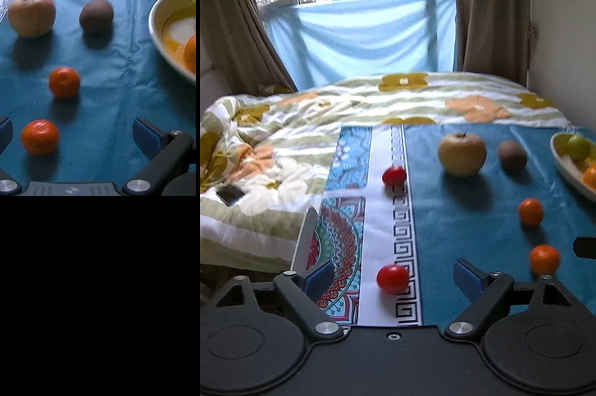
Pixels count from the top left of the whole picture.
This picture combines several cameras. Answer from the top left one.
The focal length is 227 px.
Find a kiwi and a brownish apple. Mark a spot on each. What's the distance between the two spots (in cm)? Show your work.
Kiwi: pixel (96, 15), depth: about 30.5 cm
Brownish apple: pixel (31, 15), depth: about 30.4 cm
Offset in the image plane: about 8.9 cm
Depth offset = 30.5 - 30.4 = 0.1 cm
Distance = sqrt(offset in the image plane^2 + depth offset^2) = sqrt(8.9^2 + 0.1^2) = 8.9 cm
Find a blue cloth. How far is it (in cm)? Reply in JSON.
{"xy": [129, 92], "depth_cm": 25.0}
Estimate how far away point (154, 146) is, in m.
0.102
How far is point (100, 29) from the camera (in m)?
0.310
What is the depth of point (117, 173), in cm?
19.6
